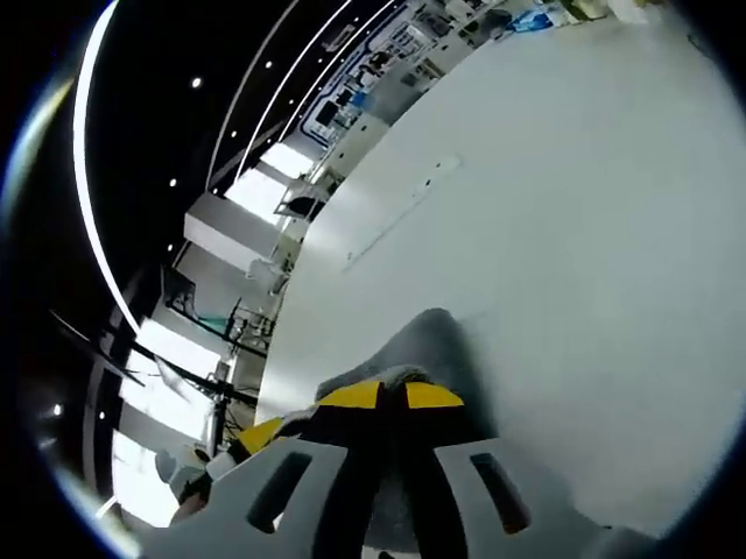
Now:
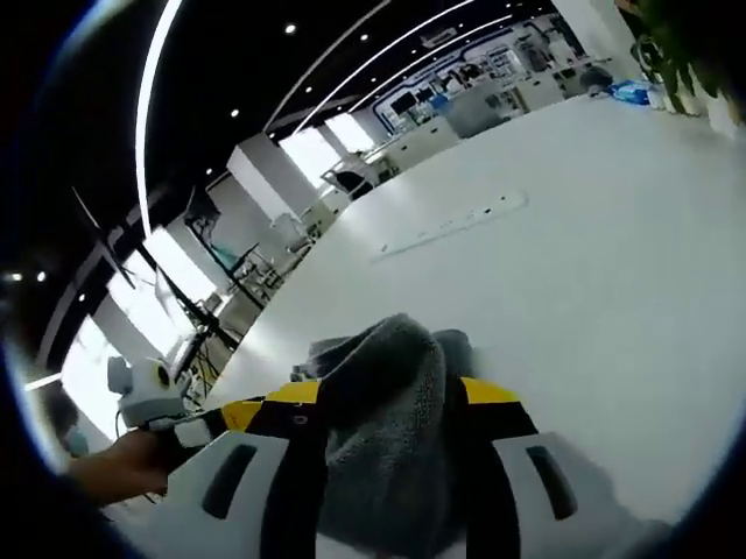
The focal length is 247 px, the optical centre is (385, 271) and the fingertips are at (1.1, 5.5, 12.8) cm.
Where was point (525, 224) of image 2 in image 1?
[465, 180]
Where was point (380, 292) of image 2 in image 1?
[360, 298]
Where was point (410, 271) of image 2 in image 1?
[380, 267]
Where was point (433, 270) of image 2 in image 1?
[398, 258]
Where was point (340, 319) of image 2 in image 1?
[337, 342]
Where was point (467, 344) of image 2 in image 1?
[450, 317]
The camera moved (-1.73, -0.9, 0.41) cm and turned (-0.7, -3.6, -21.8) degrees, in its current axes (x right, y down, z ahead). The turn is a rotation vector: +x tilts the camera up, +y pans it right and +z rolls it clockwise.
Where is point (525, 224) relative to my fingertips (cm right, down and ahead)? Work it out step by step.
Same point in image 1: (465, 180)
Lens distortion: too large to triangulate
Depth by eye ~ 25.4 cm
Right of the camera ~ 16.4 cm
Down from the camera ~ -5.6 cm
From the fingertips = (right, down, depth) - fingertips = (16.4, -5.6, 25.4) - (1.1, 5.5, 12.8) = (15.3, -11.1, 12.6) cm
Would closing now pinch that exact spot? no
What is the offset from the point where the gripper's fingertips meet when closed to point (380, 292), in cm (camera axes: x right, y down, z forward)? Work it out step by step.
Same point in image 1: (360, 298)
Lens distortion: small
With the camera's turn undone = (360, 298) rotated by (0.7, 3.6, 21.8) degrees = (368, 287)
Shift in x = 368 - 380 = -12 px
Pixels from centre = 368 - 385 = -17 px
Depth = (focal length * move right - pixels from centre * move ahead) / shift = (247 * (-1.73) - (-17) * 0.41) / (-12) = (-427.31 - (-6.97)) / (-12) = -420.34 / (-12) = 35.0 cm
Right of the camera = (x - centre x) * depth / focal length = (380 - 385) * 35.0 / 247 = -0.7 cm
Down from the camera = (y - centre y) * depth / focal length = (292 - 271) * 35.0 / 247 = 3.0 cm
From the fingertips = (right, down, depth) - fingertips = (-0.7, 3.0, 35.0) - (1.1, 5.5, 12.8) = (-1.8, -2.5, 22.2) cm
Would closing now pinch that exact spot? no
